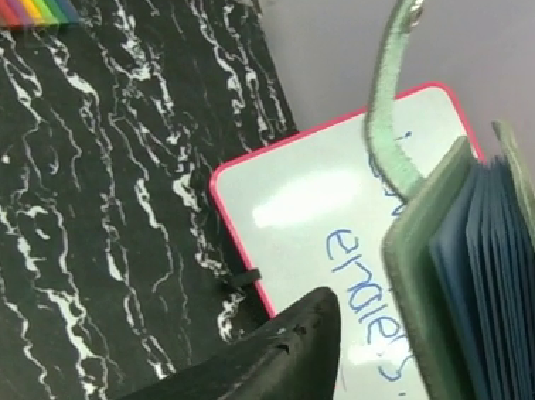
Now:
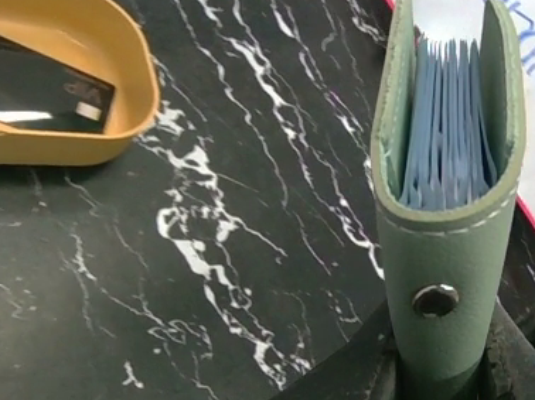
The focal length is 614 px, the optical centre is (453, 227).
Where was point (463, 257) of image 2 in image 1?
moved
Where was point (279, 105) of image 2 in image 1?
[84, 357]
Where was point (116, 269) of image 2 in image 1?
out of view
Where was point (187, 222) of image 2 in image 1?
out of view
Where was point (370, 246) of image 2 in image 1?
out of view
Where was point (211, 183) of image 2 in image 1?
out of view
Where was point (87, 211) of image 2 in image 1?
out of view
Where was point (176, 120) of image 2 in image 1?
out of view
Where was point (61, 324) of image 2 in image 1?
out of view
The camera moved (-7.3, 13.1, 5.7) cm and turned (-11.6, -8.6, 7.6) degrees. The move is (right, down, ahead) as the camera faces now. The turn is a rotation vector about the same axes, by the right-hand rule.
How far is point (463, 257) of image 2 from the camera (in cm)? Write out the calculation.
Match in image 1: it moved, so can't triangulate
Depth ~ 8.4 cm
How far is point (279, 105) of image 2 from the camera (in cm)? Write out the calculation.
Match in image 1: (84, 357)
Lens distortion: small
Without the rotation = (84, 357) rotated by (11.6, 8.6, -7.6) degrees = (218, 263)
Parallax in y = 263 - 105 = 158 px
Pixels from centre = 263 - 227 = 36 px
Depth = (focal length * move down - pixels from centre * move ahead) / parallax = (614 * 13.1 - 36 * 5.7) / 158 = (8043.4 - 205.2) / 158 = 7838.2 / 158 = 49.6 cm
